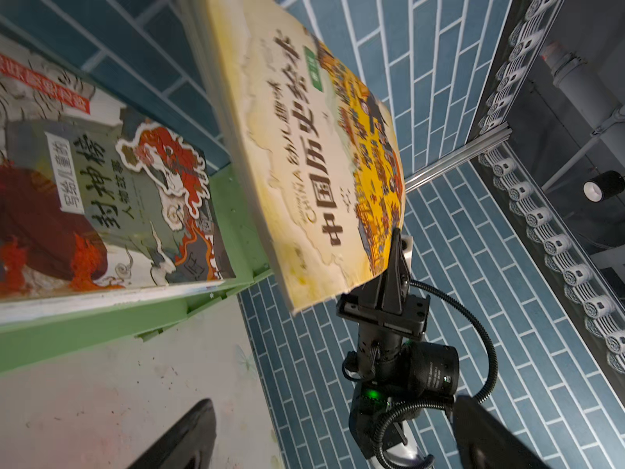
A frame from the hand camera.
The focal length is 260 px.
Robot self-check: advance 20cm in gripper direction; still short of the cover near (x=91, y=209)? No
The cover near (x=91, y=209) right of the gripper? No
